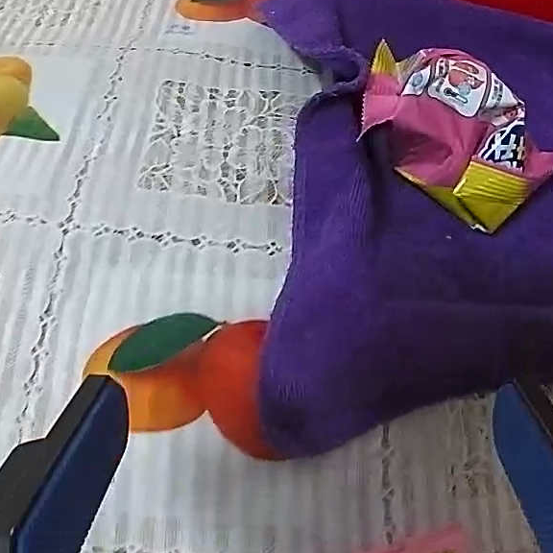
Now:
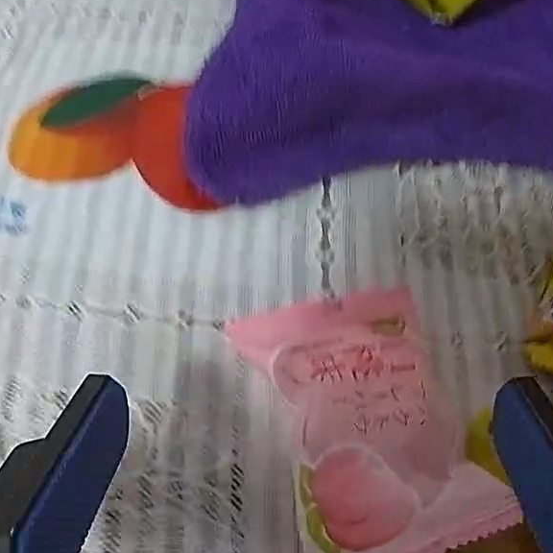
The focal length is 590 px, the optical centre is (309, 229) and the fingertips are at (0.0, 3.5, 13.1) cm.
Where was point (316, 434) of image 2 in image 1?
out of view
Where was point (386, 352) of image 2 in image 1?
out of view
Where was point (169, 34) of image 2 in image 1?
[224, 262]
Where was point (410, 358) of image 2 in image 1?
out of view
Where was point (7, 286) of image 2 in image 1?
[102, 537]
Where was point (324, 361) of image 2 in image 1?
out of view
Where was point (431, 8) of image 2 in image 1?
[474, 221]
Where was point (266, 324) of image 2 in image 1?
out of view
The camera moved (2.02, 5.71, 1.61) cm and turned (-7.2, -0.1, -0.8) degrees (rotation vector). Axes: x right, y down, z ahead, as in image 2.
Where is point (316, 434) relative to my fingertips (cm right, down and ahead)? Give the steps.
Same point in image 1: out of view, so can't triangulate
Depth by eye ≈ 12.7 cm
Right of the camera ≈ 0.2 cm
Down from the camera ≈ 4.6 cm
Offset = (right, down, depth) - fingertips = (0.2, 4.6, 12.7) - (0.0, 3.5, 13.1) = (0.2, 1.1, -0.4) cm
Between the fingers? yes
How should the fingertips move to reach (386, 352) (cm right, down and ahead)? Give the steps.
Same point in image 1: out of view, so can't triangulate
Depth by eye ≈ 14.4 cm
Right of the camera = (x - centre x) × depth / focal length = (386 - 309) × 14.4 / 590 = 1.9 cm
Down from the camera = (y - centre y) × depth / focal length = (352 - 229) × 14.4 / 590 = 3.0 cm
Offset = (right, down, depth) - fingertips = (1.9, 3.0, 14.4) - (0.0, 3.5, 13.1) = (1.9, -0.5, 1.3) cm
Between the fingers? maybe
